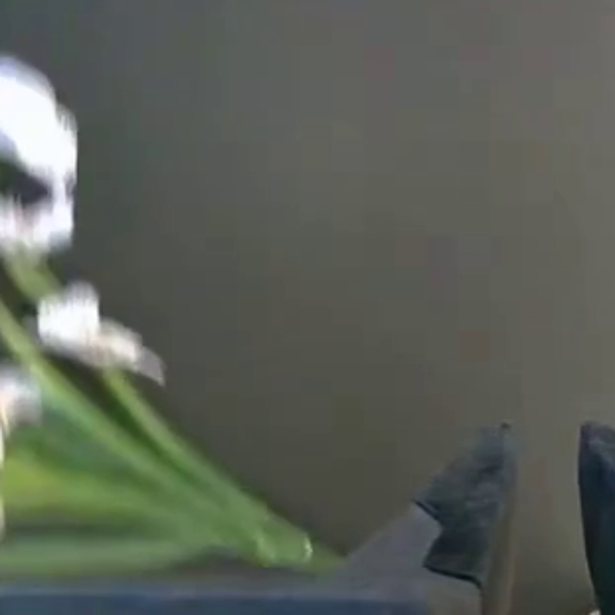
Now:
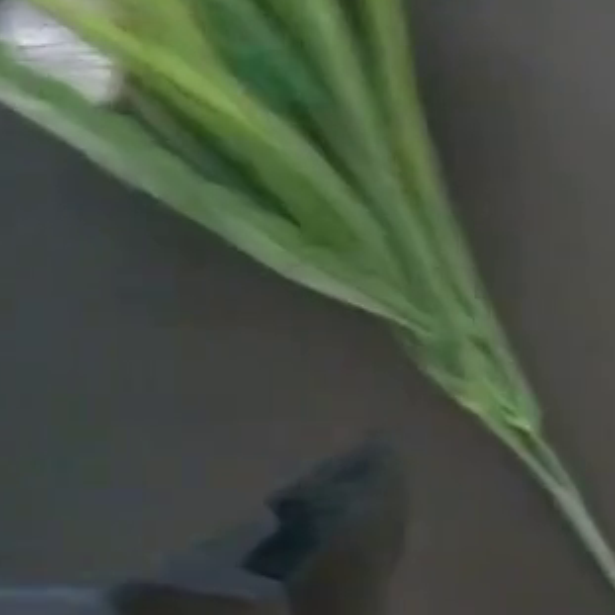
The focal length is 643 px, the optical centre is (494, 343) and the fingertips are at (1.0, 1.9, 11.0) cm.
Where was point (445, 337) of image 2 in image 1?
[248, 539]
